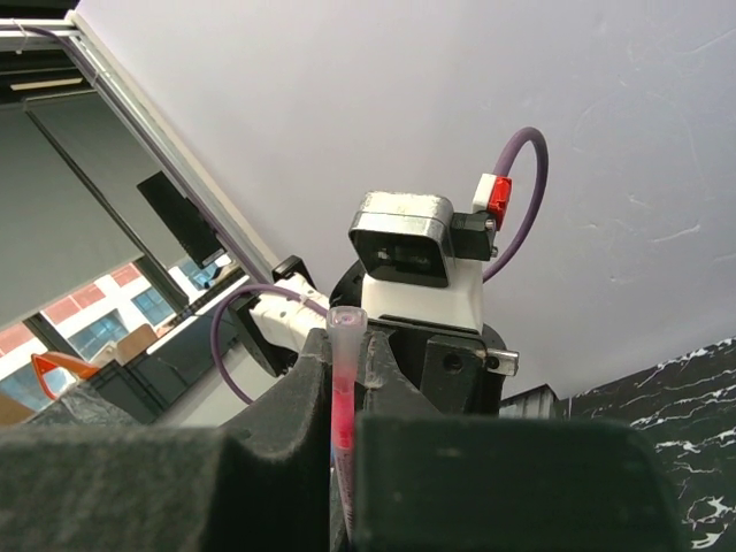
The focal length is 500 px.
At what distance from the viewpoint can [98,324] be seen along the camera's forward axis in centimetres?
274.3

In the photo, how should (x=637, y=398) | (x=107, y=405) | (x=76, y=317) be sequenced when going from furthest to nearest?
(x=76, y=317)
(x=107, y=405)
(x=637, y=398)

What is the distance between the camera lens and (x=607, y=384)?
69.6cm

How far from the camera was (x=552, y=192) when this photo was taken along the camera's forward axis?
659 millimetres

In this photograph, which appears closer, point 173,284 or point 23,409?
point 23,409

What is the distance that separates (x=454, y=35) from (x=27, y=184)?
2.942 m

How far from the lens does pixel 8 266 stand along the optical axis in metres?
2.547

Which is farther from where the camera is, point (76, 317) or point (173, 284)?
point (173, 284)

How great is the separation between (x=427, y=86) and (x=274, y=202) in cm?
31.4

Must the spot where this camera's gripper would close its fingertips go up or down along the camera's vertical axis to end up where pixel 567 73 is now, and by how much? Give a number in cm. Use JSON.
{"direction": "up", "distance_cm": 26.4}

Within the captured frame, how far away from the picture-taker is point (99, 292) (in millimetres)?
2810

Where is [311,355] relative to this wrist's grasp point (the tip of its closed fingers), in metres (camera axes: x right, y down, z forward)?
(-0.009, 0.000, -0.032)

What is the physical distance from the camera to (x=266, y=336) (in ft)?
1.686

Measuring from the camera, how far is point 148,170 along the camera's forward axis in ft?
10.959

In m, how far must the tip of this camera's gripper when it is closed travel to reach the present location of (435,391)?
0.071

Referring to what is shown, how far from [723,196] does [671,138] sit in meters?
0.096

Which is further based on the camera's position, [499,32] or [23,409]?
[23,409]

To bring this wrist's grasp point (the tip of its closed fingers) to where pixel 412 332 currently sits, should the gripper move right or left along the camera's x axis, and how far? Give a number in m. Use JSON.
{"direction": "right", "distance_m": 0.025}

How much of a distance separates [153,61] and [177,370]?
1.836 metres

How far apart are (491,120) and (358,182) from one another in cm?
21.5

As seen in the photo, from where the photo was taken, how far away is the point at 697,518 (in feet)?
1.479

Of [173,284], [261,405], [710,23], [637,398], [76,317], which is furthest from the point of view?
[173,284]

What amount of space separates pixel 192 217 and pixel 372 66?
48.6 centimetres

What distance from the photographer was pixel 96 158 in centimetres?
312.2

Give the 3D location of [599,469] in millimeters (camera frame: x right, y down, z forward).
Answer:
(15, 13, 32)

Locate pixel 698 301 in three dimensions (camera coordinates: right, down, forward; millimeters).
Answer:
(438, 34, 646)

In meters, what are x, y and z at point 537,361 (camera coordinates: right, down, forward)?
(0.265, 0.134, 0.770)
